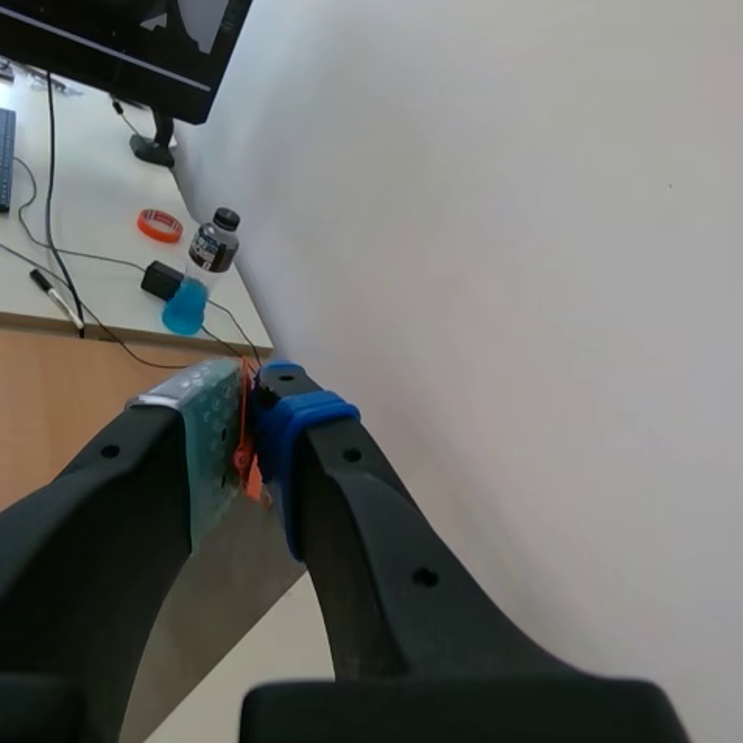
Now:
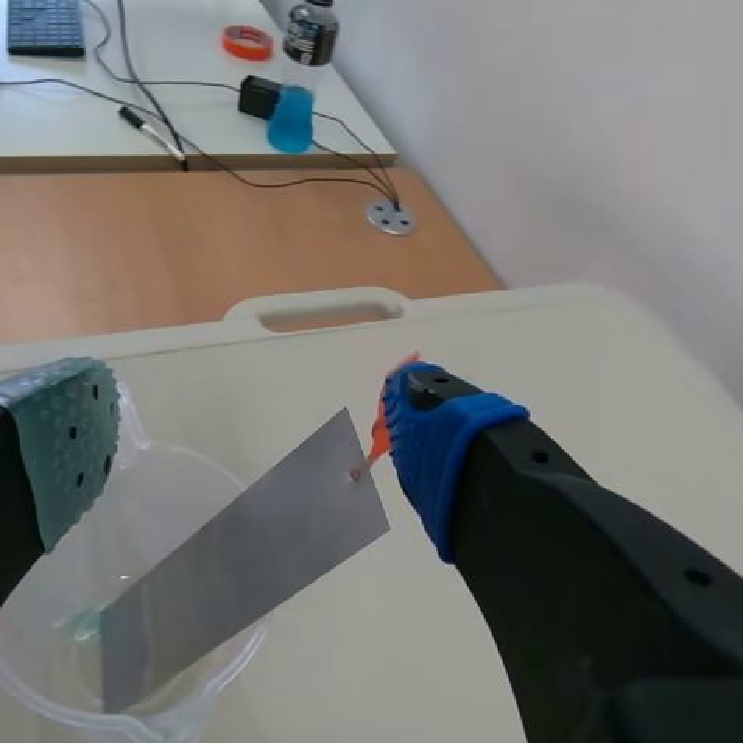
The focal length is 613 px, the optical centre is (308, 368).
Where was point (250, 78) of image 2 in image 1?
[155, 263]
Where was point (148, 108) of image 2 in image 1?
[58, 274]
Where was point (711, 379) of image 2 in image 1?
hidden
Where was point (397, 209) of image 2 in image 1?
hidden
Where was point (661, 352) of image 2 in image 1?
hidden
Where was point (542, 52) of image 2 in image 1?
[394, 303]
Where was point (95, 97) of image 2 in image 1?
[11, 255]
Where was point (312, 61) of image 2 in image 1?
[211, 268]
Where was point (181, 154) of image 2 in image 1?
[80, 322]
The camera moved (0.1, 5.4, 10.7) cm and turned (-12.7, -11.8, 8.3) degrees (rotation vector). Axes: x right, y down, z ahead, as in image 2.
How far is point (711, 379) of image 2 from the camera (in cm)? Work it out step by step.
In image 1: hidden, so can't triangulate
Estimated depth ≈ 43.8 cm
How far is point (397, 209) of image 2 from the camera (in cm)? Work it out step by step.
In image 1: hidden, so can't triangulate
Estimated depth ≈ 87.6 cm
